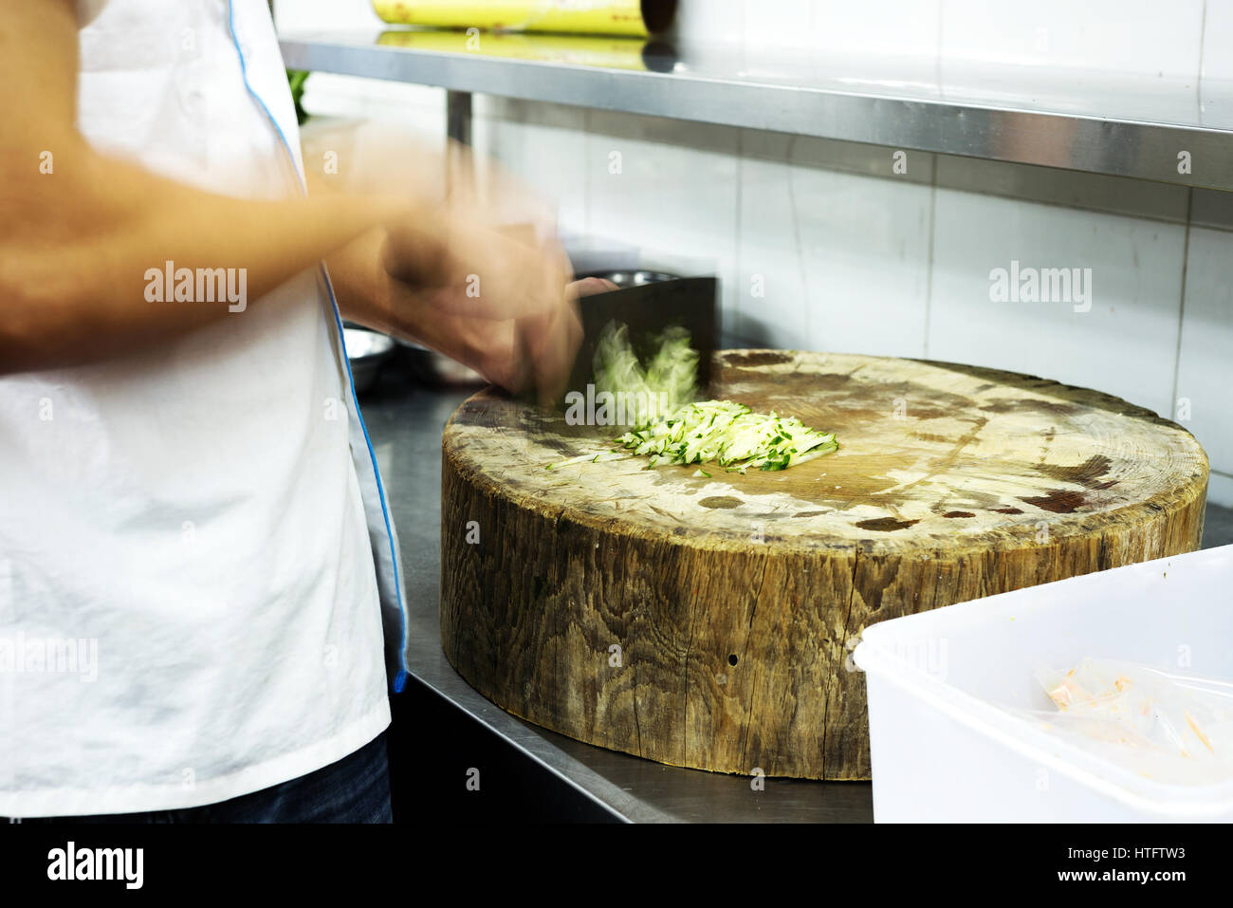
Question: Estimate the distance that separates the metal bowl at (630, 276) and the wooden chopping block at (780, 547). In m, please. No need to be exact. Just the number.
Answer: 0.9

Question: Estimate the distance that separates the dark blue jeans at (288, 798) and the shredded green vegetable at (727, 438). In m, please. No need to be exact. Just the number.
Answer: 0.4

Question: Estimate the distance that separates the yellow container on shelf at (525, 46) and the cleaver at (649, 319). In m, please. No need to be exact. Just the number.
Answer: 0.5

